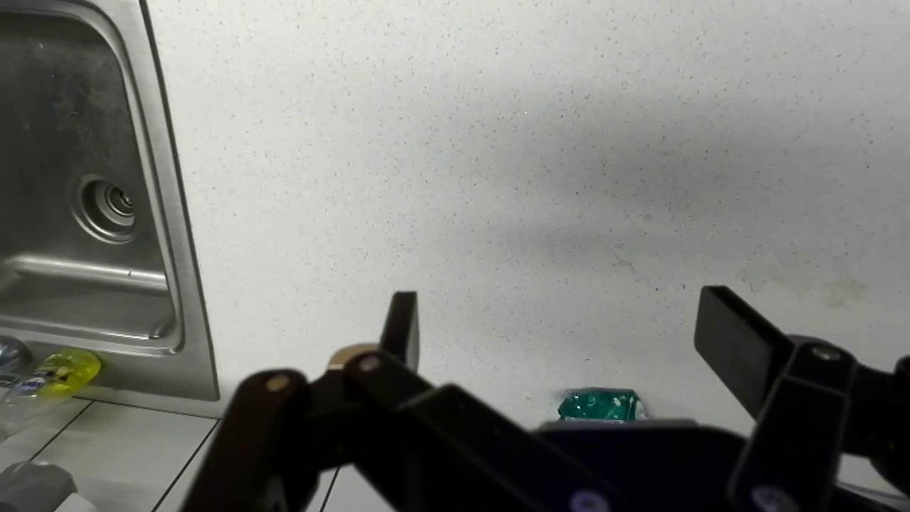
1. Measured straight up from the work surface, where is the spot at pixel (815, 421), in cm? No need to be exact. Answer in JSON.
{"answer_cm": 47}
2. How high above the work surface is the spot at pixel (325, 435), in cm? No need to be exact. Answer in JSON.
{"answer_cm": 47}
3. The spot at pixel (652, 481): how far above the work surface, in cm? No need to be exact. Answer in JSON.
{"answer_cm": 48}
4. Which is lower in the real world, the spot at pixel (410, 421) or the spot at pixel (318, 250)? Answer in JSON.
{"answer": "spot at pixel (318, 250)"}
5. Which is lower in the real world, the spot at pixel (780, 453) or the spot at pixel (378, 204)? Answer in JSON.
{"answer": "spot at pixel (378, 204)"}
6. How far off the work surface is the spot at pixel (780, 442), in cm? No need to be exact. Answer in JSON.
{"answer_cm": 48}
